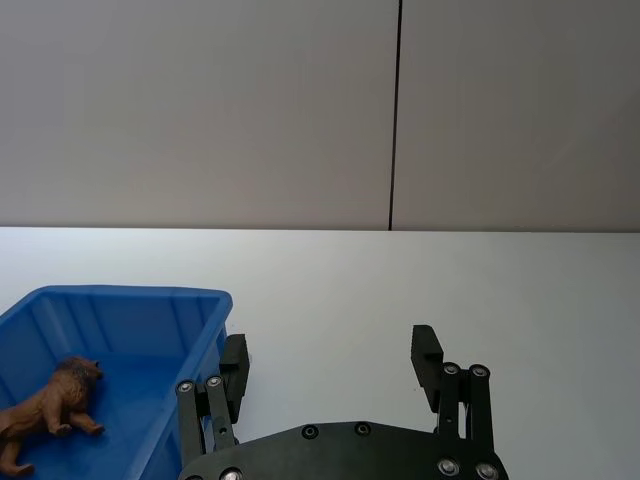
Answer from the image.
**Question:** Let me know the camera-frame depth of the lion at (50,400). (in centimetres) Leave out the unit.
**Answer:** 28.5

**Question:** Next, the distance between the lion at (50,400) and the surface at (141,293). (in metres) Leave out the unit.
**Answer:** 0.097

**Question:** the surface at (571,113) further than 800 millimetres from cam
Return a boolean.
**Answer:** false

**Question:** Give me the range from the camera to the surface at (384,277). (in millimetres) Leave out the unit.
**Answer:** 466

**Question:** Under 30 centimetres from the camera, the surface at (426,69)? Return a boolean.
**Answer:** false

